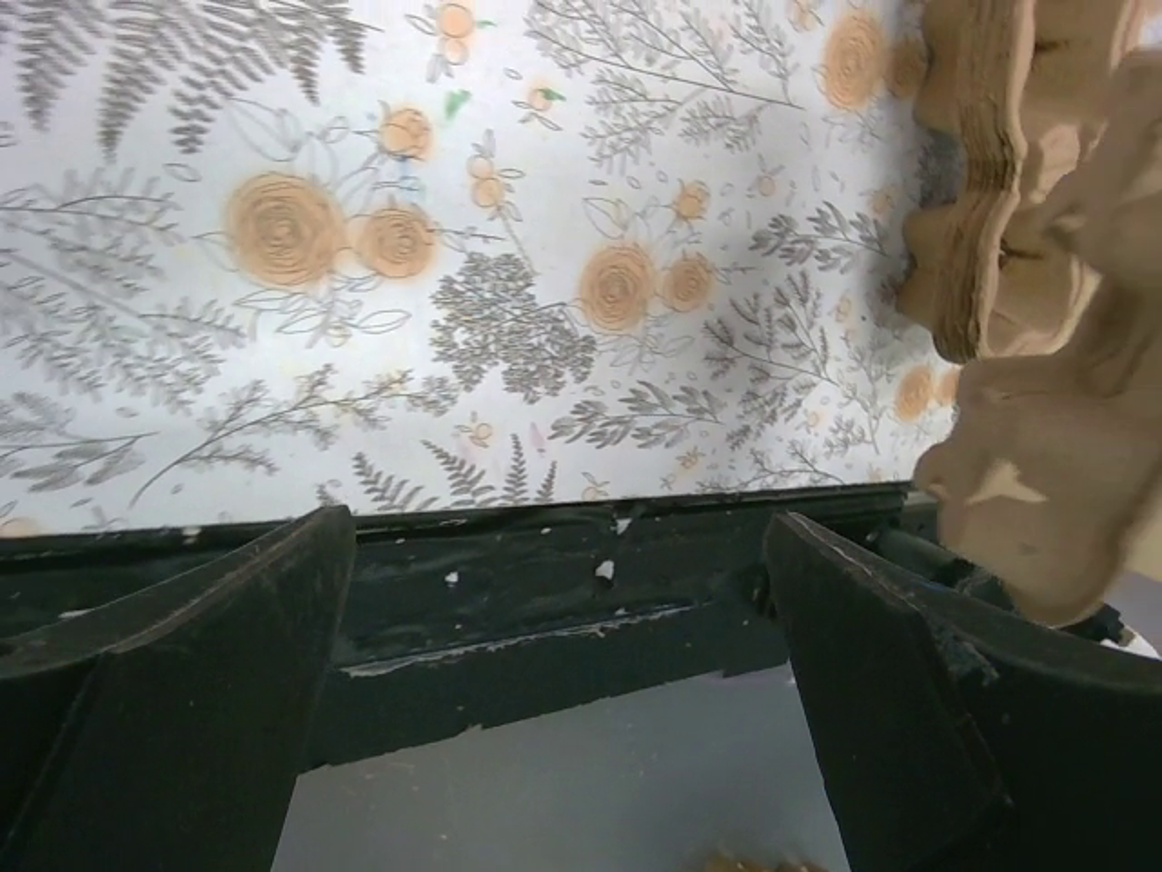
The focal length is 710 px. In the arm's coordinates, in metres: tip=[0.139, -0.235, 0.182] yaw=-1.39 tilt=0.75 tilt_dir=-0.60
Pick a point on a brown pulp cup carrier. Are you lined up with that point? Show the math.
Brown pulp cup carrier: pixel (1019, 77)
Spot straight below the gripper: (336, 360)
Gap right in the image ~ 0.300 m
Gap up in the image ~ 0.110 m
Image right, in the arm's axes = (cos(yaw), sin(yaw)) = (cos(-1.39), sin(-1.39)) = (0.180, -0.984)
Image up, in the arm's axes = (-sin(yaw), cos(yaw)) = (0.984, 0.180)
Move = gap right * image right + gap up * image up = 0.300 * (0.180, -0.984) + 0.110 * (0.984, 0.180) = (0.162, -0.275) m
New position = tip + move = (0.139, -0.235) + (0.162, -0.275) = (0.301, -0.510) m
Length of the move = sqrt(0.162**2 + (-0.275)**2) = 0.319 m
Lined up (within 0.02 m)? 0.319 >= 0.02, so no
